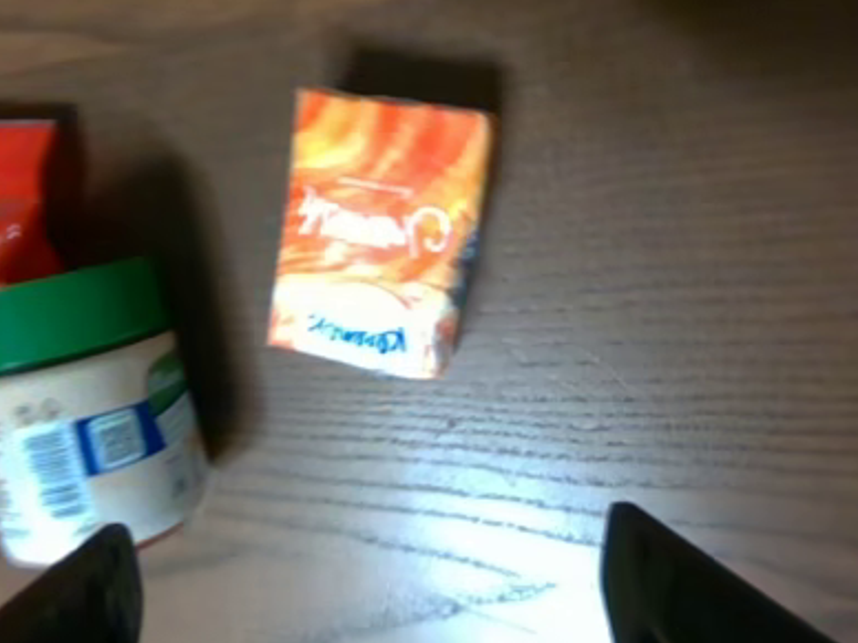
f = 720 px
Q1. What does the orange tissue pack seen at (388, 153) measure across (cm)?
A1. Looks like 5.2 centimetres.

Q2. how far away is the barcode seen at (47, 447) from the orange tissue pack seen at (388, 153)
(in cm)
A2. ~12.2 centimetres

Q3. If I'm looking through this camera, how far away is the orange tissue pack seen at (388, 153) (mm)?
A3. I'd estimate 184 millimetres.

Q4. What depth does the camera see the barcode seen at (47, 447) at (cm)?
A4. Approximately 19.7 centimetres.

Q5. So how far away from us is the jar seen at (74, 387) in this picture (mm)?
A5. Roughly 197 millimetres from the viewpoint.

